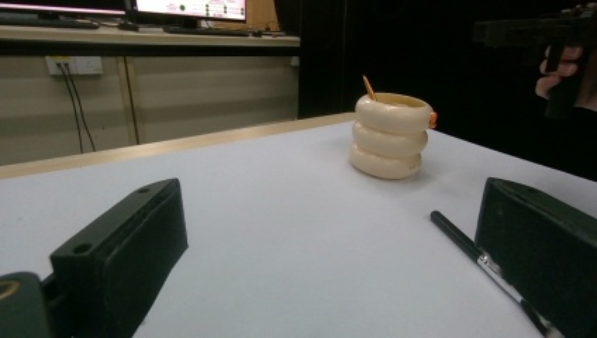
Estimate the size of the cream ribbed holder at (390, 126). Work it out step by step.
True size ≈ 9.6 cm
Edge pixels: (353, 129), (426, 142)
Size in pixels = √((426 - 353)² + (142 - 129)²) = 74 px
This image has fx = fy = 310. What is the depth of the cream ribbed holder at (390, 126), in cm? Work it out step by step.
Distance from the camera = focal length × true size / size in pixels = 310 × 9.6 / 74 = 40.2 cm
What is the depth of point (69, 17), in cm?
141.0
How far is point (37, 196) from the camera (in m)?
0.31
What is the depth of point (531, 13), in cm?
89.3
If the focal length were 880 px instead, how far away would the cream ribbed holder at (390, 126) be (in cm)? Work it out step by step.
Distance from the camera = focal length × true size / size in pixels = 880 × 9.6 / 74 = 114.2 cm
